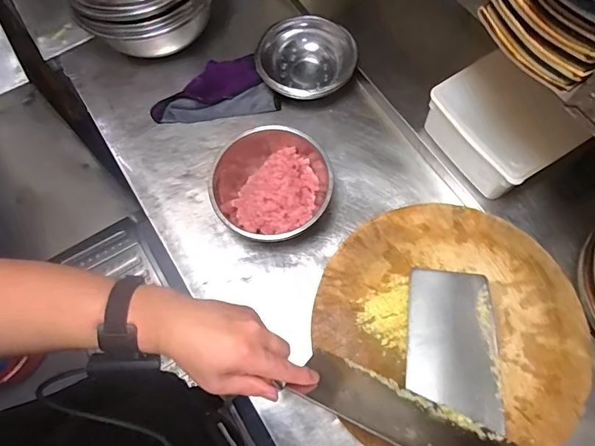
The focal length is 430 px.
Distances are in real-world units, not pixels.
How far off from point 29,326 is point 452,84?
0.639 metres

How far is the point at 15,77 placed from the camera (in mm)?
843

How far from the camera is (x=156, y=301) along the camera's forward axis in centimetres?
43.0

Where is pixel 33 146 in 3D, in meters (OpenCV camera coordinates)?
(-0.597, -0.172, 0.978)

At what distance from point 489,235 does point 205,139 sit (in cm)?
50.0

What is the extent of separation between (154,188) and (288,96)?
28.9 centimetres

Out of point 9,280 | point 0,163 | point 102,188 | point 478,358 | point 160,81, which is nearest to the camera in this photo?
point 9,280

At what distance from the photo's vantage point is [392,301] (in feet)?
1.910

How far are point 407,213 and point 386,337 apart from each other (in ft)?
0.587

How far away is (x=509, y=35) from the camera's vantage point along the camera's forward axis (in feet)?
1.391

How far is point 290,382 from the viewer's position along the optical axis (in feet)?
1.400

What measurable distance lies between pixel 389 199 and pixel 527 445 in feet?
1.297

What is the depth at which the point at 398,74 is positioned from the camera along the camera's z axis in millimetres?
775

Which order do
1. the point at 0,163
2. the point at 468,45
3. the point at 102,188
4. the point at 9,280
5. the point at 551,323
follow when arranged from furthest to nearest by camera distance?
the point at 102,188, the point at 0,163, the point at 468,45, the point at 551,323, the point at 9,280

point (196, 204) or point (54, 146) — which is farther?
point (54, 146)

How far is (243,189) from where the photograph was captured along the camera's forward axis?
73.3 centimetres

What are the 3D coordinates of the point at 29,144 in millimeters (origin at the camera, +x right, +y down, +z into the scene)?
(-600, -176, 970)

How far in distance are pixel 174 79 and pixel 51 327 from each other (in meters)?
0.551

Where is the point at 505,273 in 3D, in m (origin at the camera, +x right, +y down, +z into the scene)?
(0.286, 0.069, 0.595)

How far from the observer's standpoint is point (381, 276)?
1.971ft

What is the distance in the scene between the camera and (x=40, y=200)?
108.4 centimetres

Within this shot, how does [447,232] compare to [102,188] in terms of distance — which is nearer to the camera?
[447,232]

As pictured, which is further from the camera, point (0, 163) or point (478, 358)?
point (0, 163)
